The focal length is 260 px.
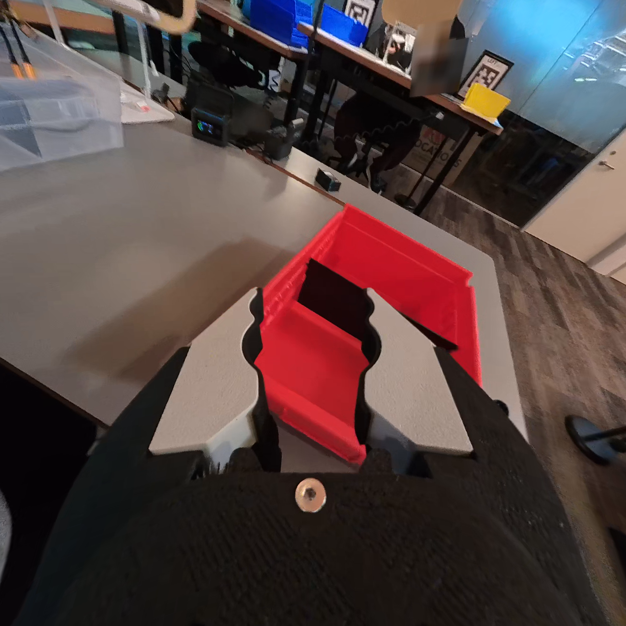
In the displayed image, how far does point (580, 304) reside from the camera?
8.337ft

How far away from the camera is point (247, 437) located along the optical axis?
71mm

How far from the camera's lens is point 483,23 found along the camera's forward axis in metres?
2.557

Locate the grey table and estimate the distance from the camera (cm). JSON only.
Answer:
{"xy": [135, 220], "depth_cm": 37.2}

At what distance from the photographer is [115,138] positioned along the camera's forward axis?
45.3cm

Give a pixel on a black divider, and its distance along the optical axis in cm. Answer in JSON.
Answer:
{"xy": [332, 298], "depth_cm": 32.7}

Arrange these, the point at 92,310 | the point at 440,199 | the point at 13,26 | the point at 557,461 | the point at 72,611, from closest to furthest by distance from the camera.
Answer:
the point at 72,611 → the point at 92,310 → the point at 13,26 → the point at 557,461 → the point at 440,199

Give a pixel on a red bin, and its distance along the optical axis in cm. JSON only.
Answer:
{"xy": [404, 240], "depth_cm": 38.8}

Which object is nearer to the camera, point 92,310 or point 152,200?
point 92,310

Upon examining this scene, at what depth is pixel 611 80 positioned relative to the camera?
8.122 feet

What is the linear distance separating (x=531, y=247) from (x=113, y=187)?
4.041 meters

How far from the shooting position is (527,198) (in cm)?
326.0

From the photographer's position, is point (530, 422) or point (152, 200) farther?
point (530, 422)

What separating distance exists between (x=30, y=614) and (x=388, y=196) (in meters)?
3.047

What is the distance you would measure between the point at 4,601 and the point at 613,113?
4560mm

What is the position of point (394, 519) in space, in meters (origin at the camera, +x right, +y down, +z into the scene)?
(0.014, 0.037, 0.047)

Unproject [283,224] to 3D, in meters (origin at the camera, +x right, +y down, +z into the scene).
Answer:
(-0.055, -0.163, 0.486)

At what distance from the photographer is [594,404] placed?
1.601m

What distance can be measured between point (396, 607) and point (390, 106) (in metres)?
1.939

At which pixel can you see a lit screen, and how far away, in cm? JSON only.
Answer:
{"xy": [208, 127], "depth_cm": 56.9}

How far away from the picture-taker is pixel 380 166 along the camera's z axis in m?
2.204
